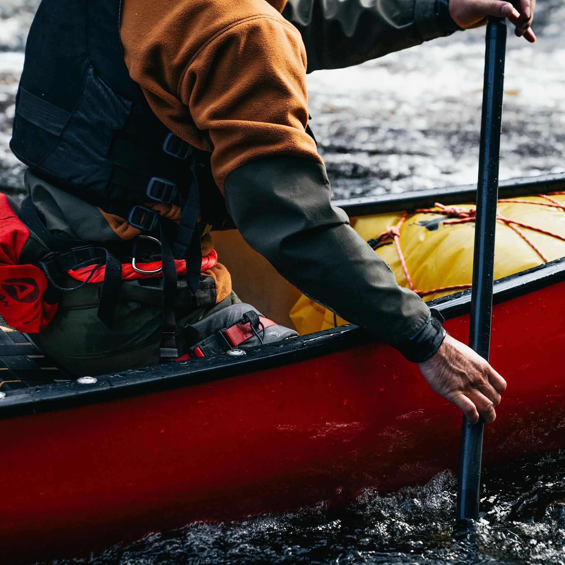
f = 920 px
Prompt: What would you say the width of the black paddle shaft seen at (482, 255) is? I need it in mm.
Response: roughly 30 mm

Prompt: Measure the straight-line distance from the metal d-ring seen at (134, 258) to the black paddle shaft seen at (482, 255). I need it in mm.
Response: roughly 600 mm

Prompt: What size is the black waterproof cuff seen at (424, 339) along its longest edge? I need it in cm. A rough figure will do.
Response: roughly 9 cm

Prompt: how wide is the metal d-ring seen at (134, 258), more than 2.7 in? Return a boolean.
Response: false

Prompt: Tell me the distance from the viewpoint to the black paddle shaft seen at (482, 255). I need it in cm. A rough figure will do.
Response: roughly 161 cm

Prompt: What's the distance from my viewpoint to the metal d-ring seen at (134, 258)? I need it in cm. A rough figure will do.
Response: roughly 150 cm

